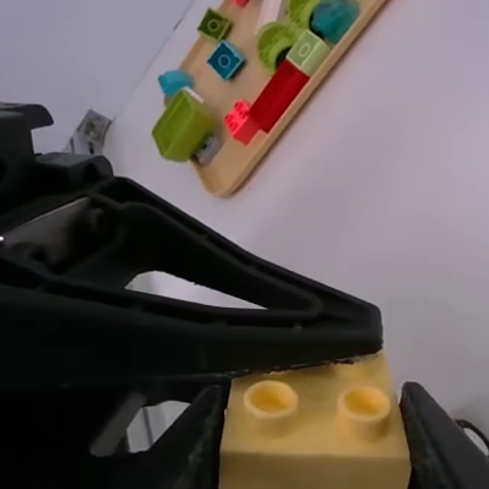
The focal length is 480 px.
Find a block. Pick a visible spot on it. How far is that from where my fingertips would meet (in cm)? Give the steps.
Where the fingertips would meet: at (315, 413), depth ≈ 9.5 cm
Block: at (314, 446), depth ≈ 7.7 cm
Forward = object depth − fingertip depth = 7.7 − 9.5 = -1.8 cm
Right of the fingertips ≈ 0.0 cm
Down from the fingertips ≈ -0.1 cm
Distance = √(forward² + right² + down²) = √((-1.8)² + 0.0² + (-0.1)²) = 1.8 cm
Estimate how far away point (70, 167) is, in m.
0.12
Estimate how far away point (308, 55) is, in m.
0.42
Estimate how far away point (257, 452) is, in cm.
7.6
